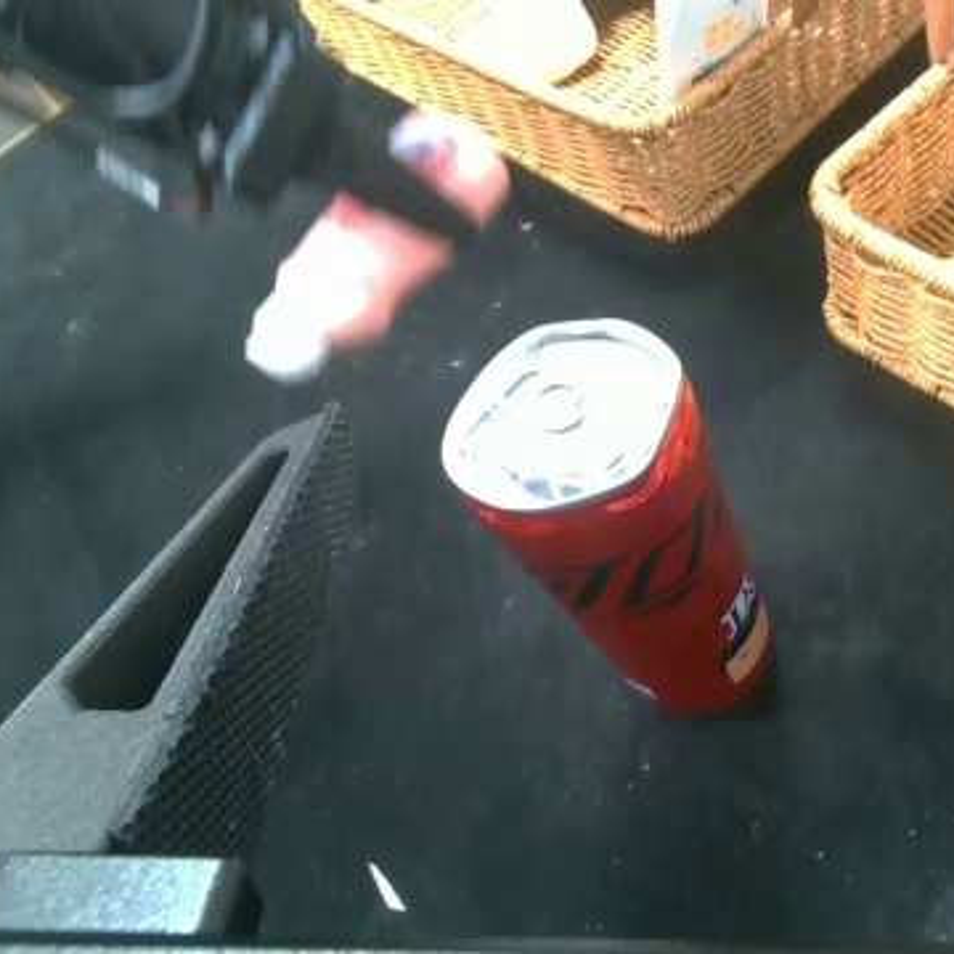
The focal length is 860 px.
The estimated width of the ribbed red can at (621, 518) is 2.0 in.
